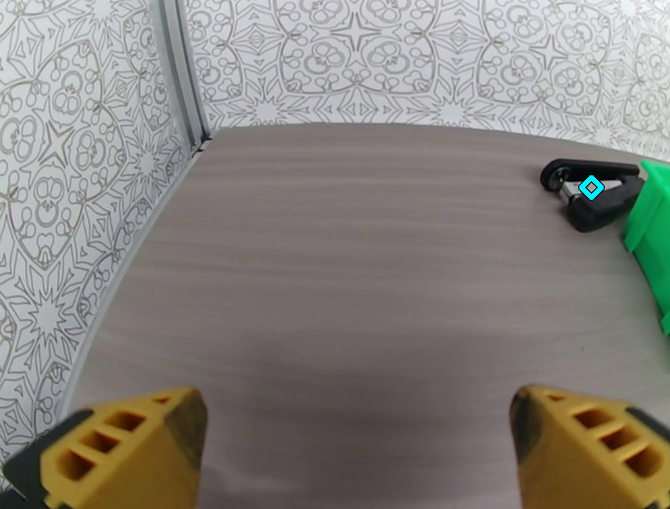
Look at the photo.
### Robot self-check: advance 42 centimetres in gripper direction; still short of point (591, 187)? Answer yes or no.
no

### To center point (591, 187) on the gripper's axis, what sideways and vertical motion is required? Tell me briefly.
I'd say 23.0 centimetres right and 0.7 centimetres up.

